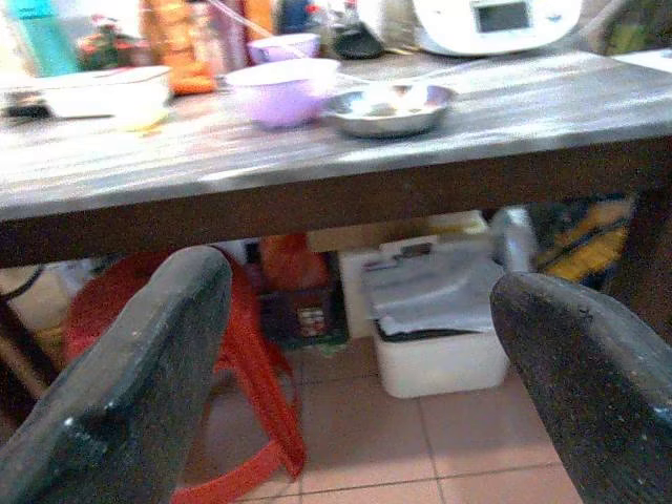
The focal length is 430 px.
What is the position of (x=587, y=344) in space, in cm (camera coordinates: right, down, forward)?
(4.1, 1.6, 7.1)

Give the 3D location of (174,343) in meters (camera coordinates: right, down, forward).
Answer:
(-0.027, 0.015, 0.069)

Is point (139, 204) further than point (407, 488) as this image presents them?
No

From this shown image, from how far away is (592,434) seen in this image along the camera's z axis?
0.232ft

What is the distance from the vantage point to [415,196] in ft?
1.458

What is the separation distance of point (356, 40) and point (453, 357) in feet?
2.314

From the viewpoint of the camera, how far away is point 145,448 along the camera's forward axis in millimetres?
62

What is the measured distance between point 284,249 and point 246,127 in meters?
0.523

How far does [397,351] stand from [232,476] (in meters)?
0.398

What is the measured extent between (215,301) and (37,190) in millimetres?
490

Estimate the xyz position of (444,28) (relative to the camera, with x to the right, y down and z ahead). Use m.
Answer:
(0.180, -0.382, 0.735)

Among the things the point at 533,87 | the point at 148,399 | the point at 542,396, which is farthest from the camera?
the point at 533,87

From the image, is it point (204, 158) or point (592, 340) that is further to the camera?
point (204, 158)

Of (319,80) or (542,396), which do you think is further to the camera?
(319,80)

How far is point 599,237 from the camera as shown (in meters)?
0.884

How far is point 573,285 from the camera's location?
85 millimetres

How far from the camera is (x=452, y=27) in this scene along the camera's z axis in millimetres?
733

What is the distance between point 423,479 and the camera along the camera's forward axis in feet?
2.849

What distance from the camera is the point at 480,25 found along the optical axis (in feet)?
2.392

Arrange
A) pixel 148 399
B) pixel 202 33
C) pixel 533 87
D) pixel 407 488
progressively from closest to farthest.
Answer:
pixel 148 399, pixel 533 87, pixel 202 33, pixel 407 488

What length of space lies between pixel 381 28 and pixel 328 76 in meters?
0.524

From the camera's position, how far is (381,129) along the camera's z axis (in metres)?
0.443

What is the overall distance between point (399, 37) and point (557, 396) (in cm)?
99.2
